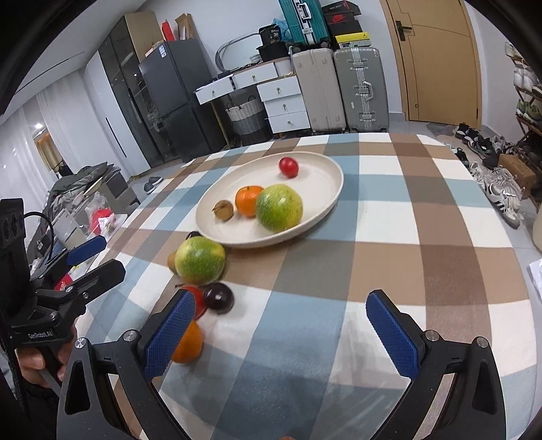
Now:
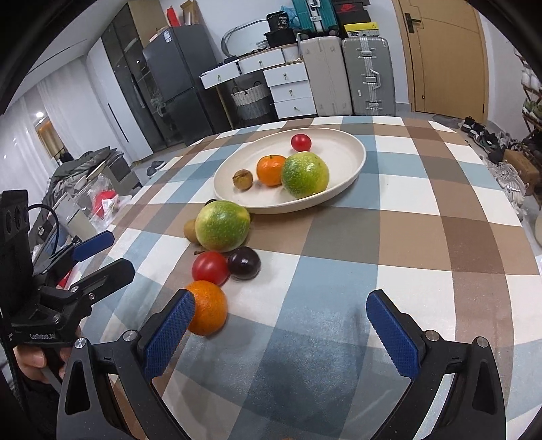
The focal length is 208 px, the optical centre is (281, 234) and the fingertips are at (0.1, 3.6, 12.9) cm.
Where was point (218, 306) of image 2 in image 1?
[194, 337]
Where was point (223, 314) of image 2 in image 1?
[198, 344]
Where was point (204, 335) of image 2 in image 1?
[183, 362]
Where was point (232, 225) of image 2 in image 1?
[206, 263]
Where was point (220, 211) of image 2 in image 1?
[195, 249]
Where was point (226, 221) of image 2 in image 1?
[200, 258]
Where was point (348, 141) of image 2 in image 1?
[328, 166]
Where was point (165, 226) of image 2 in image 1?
[153, 253]
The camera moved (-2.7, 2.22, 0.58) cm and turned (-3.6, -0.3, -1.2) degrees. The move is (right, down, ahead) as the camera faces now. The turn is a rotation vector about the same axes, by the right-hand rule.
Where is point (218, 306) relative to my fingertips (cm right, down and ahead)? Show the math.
Match in image 1: (194, 337)
Lens distortion: too large to triangulate
Depth by eye: about 14.7 cm
Right of the camera: about -4.8 cm
Down from the camera: about 5.5 cm
Offset = (right, down, depth) - fingertips = (-4.8, 5.5, 14.7) - (0.1, 3.6, 12.9) = (-4.9, 1.9, 1.8) cm
Between the fingers? no
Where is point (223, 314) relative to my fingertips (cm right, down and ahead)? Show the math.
Match in image 1: (198, 344)
Lens distortion: too large to triangulate
Depth by eye: about 14.9 cm
Right of the camera: about -4.5 cm
Down from the camera: about 6.2 cm
Offset = (right, down, depth) - fingertips = (-4.5, 6.2, 14.9) - (0.1, 3.6, 12.9) = (-4.6, 2.6, 2.0) cm
Between the fingers? no
